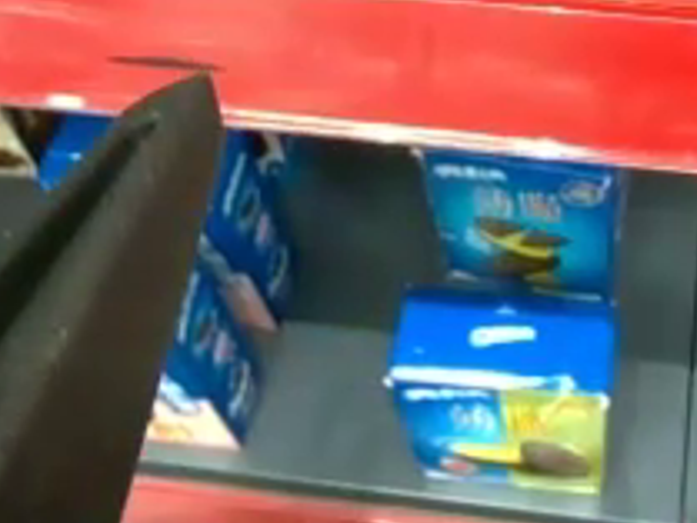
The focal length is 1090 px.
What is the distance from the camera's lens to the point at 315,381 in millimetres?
615

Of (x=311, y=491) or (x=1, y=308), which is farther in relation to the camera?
(x=311, y=491)

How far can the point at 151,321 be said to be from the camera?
0.11 m

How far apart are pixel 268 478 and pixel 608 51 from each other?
1.361ft

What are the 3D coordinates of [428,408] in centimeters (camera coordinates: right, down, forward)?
(3.8, 6.6, 50.5)

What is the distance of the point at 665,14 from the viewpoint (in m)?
0.21

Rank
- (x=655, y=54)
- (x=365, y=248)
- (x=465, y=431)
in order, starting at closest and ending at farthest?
(x=655, y=54) → (x=465, y=431) → (x=365, y=248)

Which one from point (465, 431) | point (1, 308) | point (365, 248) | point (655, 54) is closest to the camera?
point (1, 308)

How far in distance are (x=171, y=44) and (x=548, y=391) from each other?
26.8cm

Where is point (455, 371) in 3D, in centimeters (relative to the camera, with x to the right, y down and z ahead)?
(4.7, 4.7, 47.8)

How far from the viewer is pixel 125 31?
258mm

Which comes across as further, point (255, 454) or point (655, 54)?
point (255, 454)

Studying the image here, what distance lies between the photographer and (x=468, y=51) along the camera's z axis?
23.4cm

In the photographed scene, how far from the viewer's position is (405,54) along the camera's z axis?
9.43 inches

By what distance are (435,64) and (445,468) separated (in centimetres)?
35.5

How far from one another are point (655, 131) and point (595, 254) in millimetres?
332

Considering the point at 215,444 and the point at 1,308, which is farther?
the point at 215,444

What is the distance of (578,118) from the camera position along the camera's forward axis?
23.5 centimetres

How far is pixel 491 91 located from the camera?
0.24m

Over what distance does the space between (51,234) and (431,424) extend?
43.3 centimetres

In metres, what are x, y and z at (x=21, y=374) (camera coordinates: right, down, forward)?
(-0.023, 0.008, 0.088)

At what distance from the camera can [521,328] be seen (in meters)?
0.48
